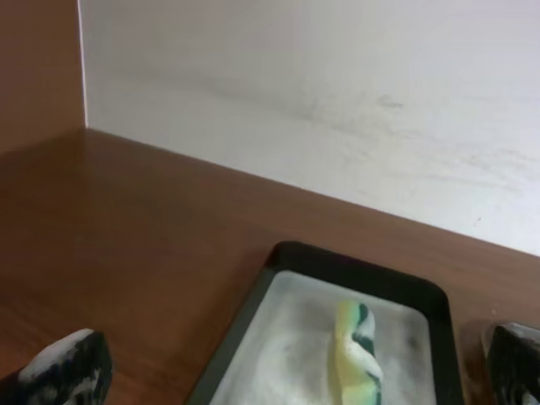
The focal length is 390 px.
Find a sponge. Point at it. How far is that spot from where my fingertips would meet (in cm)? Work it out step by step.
Where the fingertips would meet: at (298, 348), depth ≈ 9.5 cm
Sponge: at (357, 367), depth ≈ 27.6 cm
Forward = object depth - fingertip depth = 27.6 - 9.5 = 18.1 cm
Right of the fingertips ≈ 4.1 cm
Down from the fingertips ≈ 7.8 cm
Distance = √(forward² + right² + down²) = √(18.1² + 4.1² + 7.8²) = 20.1 cm
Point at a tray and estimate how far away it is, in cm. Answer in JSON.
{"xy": [260, 385], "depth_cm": 30.3}
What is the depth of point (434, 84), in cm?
52.9
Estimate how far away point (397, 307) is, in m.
0.418
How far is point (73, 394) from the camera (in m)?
0.079
